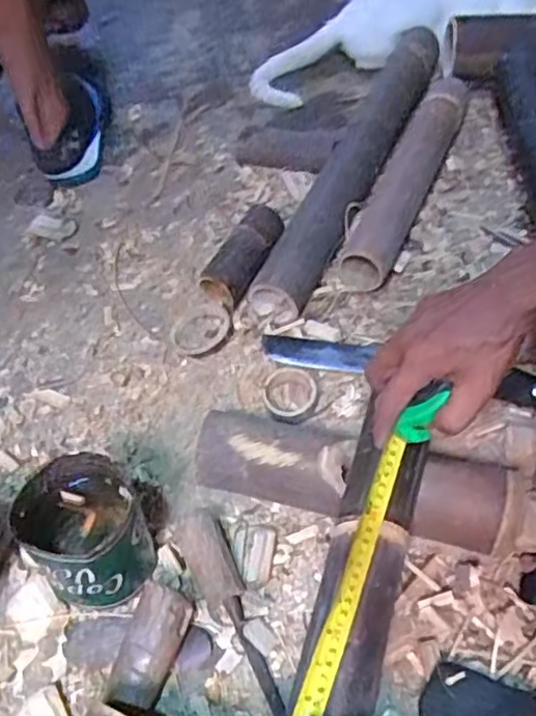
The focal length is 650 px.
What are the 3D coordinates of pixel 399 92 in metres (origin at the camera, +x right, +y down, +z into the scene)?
(0.184, -0.358, 0.968)

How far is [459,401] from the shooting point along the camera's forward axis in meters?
0.48

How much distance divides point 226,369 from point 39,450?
220 mm

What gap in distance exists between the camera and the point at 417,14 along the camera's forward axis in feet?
3.30

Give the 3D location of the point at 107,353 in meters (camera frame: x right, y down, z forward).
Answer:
(-0.186, 0.000, 0.759)

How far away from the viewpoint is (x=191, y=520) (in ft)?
1.89

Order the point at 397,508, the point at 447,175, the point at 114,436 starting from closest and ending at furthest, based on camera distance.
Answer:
the point at 397,508
the point at 114,436
the point at 447,175

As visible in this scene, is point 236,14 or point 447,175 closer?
point 447,175

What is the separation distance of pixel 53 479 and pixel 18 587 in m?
0.12

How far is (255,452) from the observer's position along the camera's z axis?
0.60 metres

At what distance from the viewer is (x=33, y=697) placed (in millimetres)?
517

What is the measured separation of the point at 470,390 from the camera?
47.6cm

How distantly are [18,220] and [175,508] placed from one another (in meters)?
0.48

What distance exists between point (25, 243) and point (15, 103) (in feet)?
0.80

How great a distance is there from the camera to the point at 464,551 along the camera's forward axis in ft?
1.92

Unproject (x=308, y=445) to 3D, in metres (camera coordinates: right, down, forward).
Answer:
(0.038, 0.086, 0.608)

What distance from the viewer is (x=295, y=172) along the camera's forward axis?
0.92 metres

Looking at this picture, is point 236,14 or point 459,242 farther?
point 236,14

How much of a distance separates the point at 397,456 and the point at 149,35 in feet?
2.86

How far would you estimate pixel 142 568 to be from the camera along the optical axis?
57.9 cm

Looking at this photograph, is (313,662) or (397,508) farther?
(397,508)

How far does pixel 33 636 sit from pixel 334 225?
1.802 feet

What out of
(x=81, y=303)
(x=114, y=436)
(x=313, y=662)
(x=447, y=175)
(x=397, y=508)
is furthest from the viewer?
(x=447, y=175)
